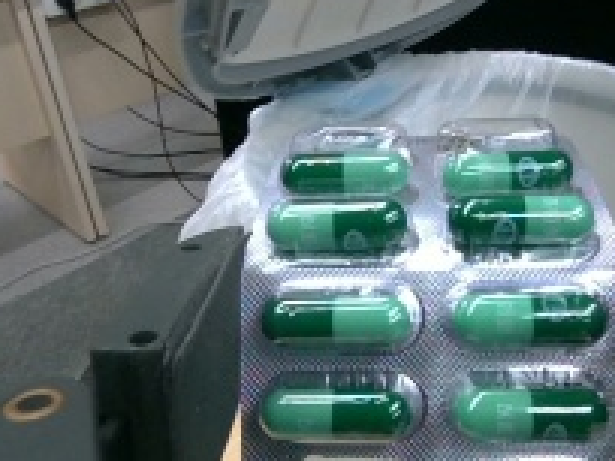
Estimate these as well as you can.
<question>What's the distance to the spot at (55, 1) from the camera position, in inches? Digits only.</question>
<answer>58.1</answer>
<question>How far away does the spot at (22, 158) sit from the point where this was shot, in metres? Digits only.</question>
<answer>1.898</answer>
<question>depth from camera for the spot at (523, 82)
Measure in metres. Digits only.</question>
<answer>0.301</answer>
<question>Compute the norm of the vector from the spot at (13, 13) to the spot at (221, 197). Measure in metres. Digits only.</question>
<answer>1.425</answer>
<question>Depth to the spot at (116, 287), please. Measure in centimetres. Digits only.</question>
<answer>163.1</answer>
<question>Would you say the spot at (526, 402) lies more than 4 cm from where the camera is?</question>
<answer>yep</answer>
